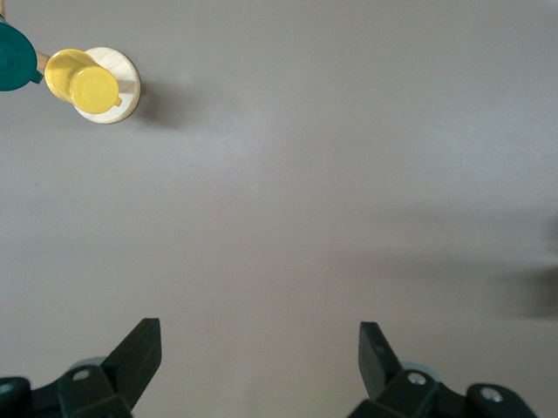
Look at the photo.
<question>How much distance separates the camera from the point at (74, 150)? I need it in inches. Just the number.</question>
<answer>25</answer>
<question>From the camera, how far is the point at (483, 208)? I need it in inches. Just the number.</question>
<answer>23</answer>
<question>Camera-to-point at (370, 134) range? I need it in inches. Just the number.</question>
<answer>23</answer>
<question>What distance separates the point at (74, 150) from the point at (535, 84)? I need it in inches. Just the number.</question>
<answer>32</answer>
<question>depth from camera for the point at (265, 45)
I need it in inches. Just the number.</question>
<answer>23</answer>
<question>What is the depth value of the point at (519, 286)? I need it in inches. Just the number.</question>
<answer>23</answer>
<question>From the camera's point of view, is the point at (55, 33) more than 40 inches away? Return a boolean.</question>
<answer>False</answer>
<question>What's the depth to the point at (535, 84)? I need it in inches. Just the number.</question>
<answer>21</answer>
